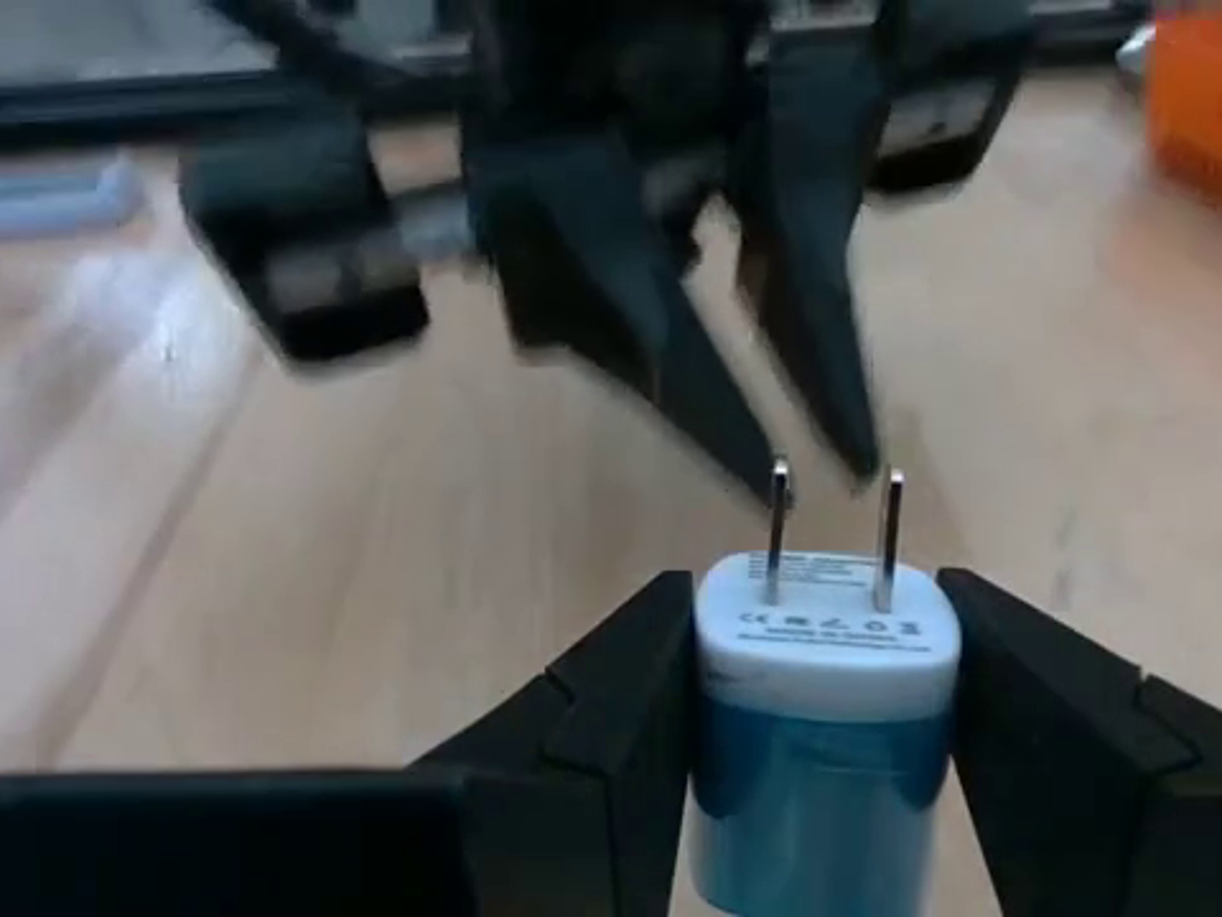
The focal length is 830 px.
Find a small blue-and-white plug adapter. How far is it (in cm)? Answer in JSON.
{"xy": [823, 689], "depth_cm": 8.3}
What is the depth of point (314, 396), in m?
0.25
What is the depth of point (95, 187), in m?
0.35
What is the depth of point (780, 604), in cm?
9.3
